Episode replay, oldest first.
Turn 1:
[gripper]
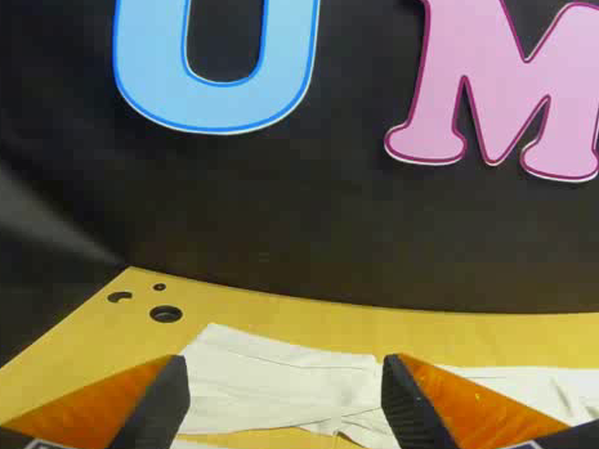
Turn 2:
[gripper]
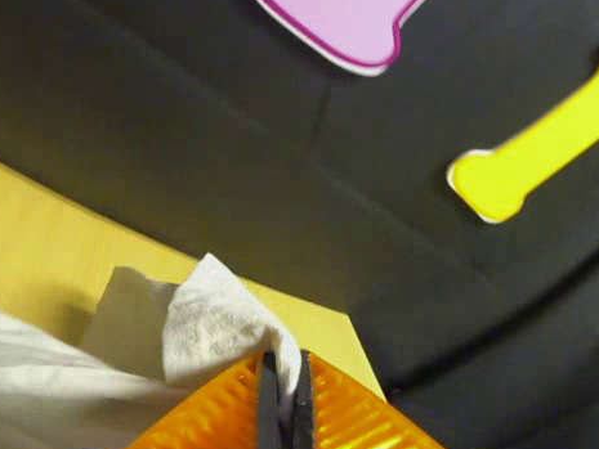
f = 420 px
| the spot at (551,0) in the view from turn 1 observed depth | 40.5 cm |
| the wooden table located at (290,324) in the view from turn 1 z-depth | 67.4 cm |
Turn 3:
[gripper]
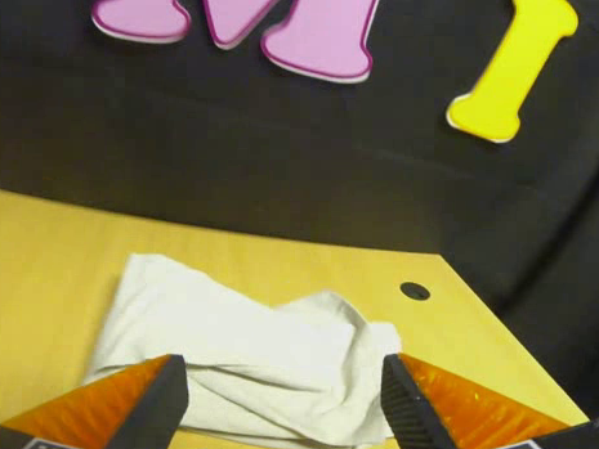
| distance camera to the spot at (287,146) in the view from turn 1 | 56.7 cm |
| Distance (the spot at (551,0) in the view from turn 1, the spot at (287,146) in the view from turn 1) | 45.2 cm |
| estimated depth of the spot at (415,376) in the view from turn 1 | 14.2 cm |
